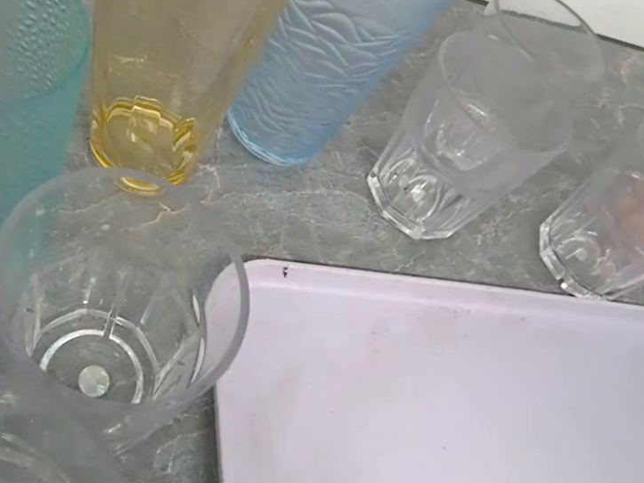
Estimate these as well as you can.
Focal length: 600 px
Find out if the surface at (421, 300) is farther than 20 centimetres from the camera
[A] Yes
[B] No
A
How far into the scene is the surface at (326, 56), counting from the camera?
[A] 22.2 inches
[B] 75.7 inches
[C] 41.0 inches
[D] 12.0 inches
D
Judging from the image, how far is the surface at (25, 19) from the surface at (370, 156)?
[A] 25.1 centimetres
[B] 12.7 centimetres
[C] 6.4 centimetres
A
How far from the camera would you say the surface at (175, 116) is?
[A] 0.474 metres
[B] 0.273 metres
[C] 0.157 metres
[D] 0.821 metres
B
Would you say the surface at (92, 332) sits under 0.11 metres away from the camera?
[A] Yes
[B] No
B
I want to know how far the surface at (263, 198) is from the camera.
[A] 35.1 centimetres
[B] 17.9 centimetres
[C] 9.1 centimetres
A
